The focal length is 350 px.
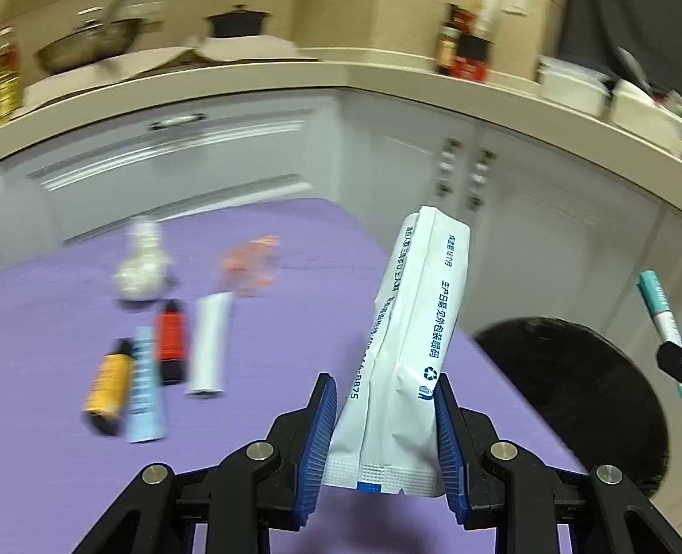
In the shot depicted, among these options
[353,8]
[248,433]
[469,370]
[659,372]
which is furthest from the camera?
[353,8]

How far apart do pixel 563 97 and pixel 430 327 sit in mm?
851

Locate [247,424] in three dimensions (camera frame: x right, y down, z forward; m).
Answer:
(-0.058, 0.087, 0.194)

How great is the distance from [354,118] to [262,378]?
0.76m

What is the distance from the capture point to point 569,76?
0.61m

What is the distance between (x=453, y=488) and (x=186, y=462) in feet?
0.54

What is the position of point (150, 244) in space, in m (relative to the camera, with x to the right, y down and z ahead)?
(-0.172, -0.031, 0.285)

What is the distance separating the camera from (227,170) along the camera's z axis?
29.55 inches

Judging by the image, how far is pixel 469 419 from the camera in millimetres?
88

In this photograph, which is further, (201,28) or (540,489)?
(201,28)

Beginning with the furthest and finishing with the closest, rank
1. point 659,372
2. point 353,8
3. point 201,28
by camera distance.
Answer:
point 201,28
point 353,8
point 659,372

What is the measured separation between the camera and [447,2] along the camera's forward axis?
2.796 ft

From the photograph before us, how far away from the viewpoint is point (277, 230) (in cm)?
38.5

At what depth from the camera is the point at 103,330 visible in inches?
9.82

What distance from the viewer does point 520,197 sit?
0.54 m

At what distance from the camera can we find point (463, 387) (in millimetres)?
223

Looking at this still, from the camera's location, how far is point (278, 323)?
0.873ft

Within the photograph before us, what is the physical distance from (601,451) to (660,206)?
34.6cm

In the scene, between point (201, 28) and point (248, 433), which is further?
point (201, 28)

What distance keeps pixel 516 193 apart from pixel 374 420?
55.3 centimetres

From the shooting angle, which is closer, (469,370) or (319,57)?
(469,370)

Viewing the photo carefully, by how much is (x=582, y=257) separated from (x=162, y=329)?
565 millimetres

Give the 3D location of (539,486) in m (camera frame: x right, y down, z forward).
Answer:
(0.040, 0.044, 0.056)
